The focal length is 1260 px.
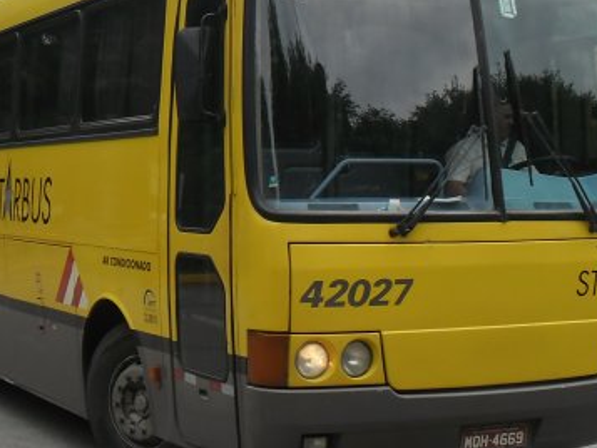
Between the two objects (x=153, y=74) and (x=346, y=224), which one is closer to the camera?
(x=346, y=224)

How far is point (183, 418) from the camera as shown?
645 centimetres

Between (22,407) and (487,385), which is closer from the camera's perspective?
(487,385)

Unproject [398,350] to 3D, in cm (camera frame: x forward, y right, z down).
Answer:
(580, 46, 58)

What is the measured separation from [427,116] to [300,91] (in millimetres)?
647

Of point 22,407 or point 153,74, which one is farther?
point 22,407

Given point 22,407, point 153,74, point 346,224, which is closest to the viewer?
point 346,224

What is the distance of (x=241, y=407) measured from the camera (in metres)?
5.82

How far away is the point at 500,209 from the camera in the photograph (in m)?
6.12

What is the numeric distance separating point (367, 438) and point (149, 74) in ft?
8.16

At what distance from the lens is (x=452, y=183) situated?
607 centimetres

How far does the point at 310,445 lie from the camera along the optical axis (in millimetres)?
5763

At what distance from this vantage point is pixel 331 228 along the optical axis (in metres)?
5.72

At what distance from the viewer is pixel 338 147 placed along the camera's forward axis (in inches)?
232

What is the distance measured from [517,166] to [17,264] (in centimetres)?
418

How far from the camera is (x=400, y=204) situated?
592 centimetres

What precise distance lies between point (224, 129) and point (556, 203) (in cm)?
170

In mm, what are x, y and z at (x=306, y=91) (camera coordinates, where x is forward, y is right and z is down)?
(5905, 39, -625)

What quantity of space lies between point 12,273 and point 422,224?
4.18 meters

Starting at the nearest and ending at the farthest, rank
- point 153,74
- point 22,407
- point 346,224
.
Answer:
point 346,224 < point 153,74 < point 22,407

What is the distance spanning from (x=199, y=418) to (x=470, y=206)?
1.70 meters

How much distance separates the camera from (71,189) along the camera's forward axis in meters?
7.97

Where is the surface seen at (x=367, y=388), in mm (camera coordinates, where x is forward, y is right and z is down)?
(5731, 311, 748)
